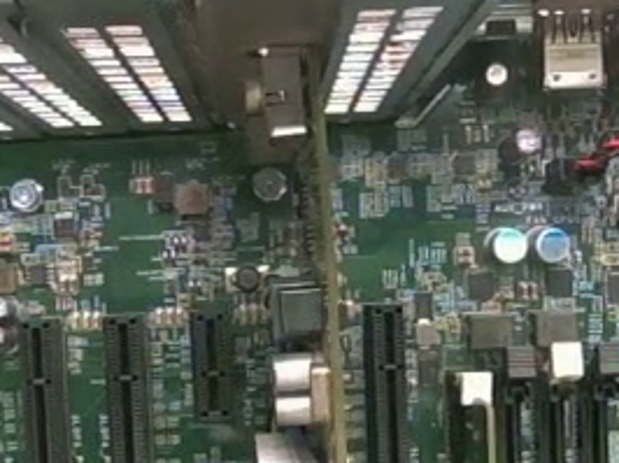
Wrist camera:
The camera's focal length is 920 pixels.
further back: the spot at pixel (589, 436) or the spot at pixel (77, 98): The spot at pixel (589, 436)
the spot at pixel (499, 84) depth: 9 inches
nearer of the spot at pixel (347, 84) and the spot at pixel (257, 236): The spot at pixel (347, 84)
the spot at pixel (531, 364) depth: 8 inches
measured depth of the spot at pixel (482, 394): 8 inches
